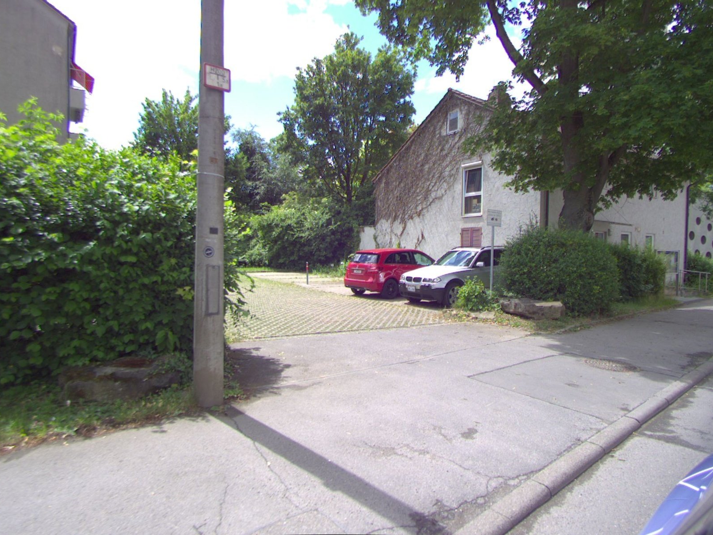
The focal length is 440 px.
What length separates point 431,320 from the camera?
9778 mm

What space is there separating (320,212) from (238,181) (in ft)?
45.7

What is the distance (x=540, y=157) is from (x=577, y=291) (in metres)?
5.67

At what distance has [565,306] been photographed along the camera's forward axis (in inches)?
390

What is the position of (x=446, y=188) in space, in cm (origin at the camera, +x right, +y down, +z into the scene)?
(417, -351, 2072)

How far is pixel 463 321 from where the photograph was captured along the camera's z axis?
31.7 ft

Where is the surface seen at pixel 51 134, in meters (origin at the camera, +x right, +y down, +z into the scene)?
(-3.55, -1.48, 4.97)

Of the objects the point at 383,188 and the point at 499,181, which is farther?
the point at 383,188

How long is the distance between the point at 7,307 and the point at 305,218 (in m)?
24.0

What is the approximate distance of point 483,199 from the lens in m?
19.0

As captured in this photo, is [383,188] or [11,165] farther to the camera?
[383,188]

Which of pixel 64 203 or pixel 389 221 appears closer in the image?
pixel 64 203

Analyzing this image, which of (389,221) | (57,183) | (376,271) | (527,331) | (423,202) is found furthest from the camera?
(389,221)

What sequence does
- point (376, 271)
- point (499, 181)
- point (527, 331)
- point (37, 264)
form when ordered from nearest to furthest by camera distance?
point (37, 264) < point (527, 331) < point (376, 271) < point (499, 181)

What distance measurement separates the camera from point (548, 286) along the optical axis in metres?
10.5

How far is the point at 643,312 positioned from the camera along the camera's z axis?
478 inches

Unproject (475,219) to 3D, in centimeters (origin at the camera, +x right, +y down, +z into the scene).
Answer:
(513, -201, 1938)

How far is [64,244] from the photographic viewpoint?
13.4 feet

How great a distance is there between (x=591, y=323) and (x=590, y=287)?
985mm

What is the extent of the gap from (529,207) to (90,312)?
16068 mm

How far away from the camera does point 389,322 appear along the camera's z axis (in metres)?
9.27

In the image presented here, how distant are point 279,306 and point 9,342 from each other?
697 centimetres

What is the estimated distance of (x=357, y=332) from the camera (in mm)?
8065
